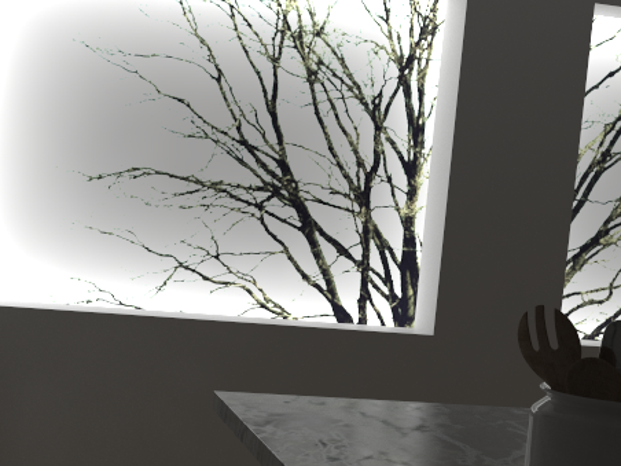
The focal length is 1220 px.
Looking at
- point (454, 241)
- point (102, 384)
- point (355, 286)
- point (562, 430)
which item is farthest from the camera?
point (355, 286)

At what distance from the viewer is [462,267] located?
4.47 m

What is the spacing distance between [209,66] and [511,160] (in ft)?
3.87

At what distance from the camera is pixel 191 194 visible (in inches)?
182

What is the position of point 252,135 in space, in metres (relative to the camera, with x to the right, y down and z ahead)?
(-0.22, -0.37, 4.68)

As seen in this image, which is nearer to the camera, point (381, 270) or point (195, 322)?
point (195, 322)

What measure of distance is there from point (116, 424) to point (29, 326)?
452 mm

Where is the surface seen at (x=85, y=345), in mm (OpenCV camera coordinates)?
(-773, 387, 4157)

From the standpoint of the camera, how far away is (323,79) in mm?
4736

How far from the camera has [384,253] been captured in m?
4.82

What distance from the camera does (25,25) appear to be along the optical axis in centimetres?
447

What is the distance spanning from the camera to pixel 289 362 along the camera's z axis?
170 inches

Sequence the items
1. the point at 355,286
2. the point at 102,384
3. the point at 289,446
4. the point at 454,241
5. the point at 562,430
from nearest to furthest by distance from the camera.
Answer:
the point at 562,430, the point at 289,446, the point at 102,384, the point at 454,241, the point at 355,286

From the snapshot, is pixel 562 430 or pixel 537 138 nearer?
pixel 562 430

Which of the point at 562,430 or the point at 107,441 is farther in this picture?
the point at 107,441

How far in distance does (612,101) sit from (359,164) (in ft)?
3.59

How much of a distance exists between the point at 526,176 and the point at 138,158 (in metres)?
1.44

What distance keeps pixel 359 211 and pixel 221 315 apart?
2.37 feet

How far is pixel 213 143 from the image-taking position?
4.65 metres

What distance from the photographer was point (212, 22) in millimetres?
4626

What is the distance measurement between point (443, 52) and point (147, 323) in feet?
4.95

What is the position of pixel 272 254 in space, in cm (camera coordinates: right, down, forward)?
(-15, 9, 472)

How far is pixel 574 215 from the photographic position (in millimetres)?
5010
